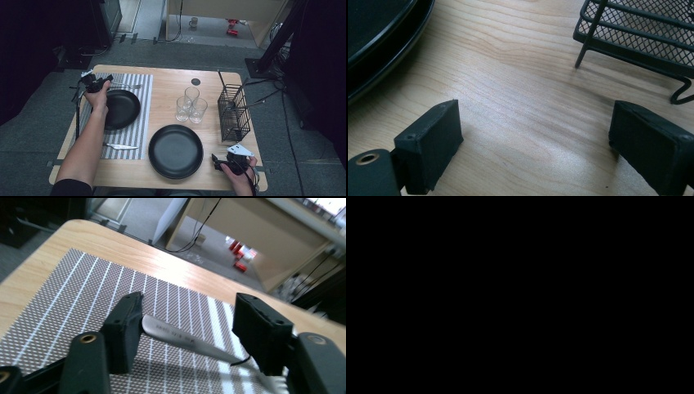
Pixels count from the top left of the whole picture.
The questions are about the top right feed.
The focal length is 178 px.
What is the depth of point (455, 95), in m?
0.112
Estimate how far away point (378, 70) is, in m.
0.088
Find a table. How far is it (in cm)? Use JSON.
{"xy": [519, 82], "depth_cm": 11.7}
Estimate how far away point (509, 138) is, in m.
0.099
